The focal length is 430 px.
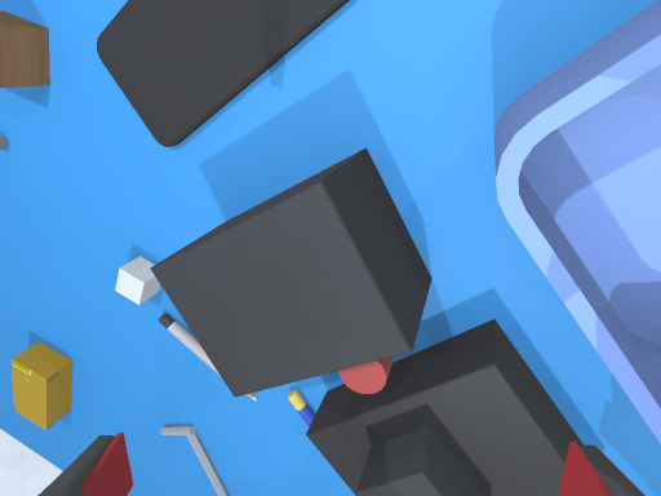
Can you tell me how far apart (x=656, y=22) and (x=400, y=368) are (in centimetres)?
19.5

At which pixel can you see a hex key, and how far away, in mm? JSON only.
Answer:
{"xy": [199, 454], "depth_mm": 360}

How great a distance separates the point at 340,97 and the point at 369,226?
74mm

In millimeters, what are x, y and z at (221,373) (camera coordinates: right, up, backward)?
(-56, -64, -219)

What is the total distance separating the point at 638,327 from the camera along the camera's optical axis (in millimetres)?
209

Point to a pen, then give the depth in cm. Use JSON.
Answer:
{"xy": [189, 341], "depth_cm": 31.0}

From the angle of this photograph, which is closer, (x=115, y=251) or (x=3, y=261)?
(x=115, y=251)

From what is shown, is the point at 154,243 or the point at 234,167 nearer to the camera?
the point at 234,167

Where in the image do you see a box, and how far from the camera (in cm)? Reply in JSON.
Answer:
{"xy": [302, 282], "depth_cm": 18.1}

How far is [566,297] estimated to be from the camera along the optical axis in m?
0.139

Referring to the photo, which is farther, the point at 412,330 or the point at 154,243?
the point at 154,243

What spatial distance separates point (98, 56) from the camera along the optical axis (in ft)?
0.827

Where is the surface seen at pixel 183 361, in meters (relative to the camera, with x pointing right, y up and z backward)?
(-0.113, -0.087, -0.331)

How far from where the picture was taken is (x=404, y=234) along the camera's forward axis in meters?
0.223

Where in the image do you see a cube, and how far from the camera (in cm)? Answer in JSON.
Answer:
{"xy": [137, 280], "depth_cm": 28.4}

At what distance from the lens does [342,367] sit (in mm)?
192

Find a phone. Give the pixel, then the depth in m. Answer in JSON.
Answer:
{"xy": [199, 53], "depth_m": 0.223}

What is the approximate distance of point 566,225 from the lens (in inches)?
7.94

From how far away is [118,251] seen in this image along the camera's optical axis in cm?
30.9

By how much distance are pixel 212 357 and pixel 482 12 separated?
201mm

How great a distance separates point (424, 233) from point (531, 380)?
97 millimetres

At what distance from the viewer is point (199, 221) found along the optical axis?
0.901ft
